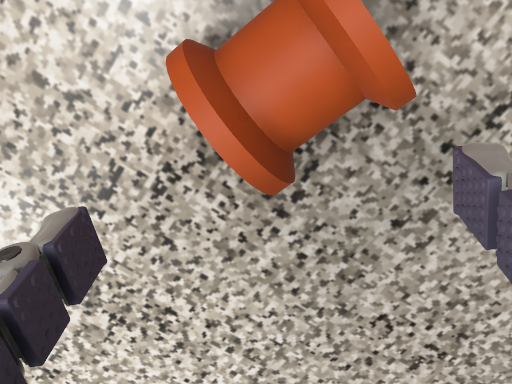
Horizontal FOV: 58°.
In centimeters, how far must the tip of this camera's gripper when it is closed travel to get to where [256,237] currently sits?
9.7

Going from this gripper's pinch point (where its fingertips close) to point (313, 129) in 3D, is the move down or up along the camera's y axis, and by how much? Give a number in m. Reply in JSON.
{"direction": "up", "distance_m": 0.028}

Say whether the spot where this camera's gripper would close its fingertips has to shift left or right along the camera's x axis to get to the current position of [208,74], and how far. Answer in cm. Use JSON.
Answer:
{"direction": "left", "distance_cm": 1.9}

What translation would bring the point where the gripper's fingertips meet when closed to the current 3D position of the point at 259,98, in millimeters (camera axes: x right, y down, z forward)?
(-2, -36, 4)

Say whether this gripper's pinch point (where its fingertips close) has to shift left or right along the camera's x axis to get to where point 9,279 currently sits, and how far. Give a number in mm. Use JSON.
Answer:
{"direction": "left", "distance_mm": 66}

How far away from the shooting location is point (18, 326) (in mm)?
113

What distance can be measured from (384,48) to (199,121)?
61 mm

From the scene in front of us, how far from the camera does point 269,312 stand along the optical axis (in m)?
0.266

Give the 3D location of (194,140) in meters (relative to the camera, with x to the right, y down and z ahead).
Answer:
(-0.029, -0.025, 0.221)

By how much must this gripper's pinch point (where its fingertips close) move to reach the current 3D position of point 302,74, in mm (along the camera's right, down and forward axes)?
(12, -43, 0)

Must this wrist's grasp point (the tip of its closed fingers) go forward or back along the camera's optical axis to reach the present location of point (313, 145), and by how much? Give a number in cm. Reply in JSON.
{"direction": "forward", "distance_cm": 7.2}

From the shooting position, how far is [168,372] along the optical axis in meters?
0.289

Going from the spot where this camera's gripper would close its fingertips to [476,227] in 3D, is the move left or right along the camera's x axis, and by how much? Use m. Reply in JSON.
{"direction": "right", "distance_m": 0.058}

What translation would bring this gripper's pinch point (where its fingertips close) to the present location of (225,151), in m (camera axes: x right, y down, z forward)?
(-0.014, -0.018, 0.002)

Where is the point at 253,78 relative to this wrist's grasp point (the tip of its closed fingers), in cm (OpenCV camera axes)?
(-0.4, -4.3, 0.3)

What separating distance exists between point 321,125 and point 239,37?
1.66 inches

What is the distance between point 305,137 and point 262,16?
44mm

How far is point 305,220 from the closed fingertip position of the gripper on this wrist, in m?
0.093

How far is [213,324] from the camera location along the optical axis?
0.271 meters

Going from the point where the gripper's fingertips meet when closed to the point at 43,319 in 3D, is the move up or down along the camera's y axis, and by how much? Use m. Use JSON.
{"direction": "down", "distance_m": 0.028}
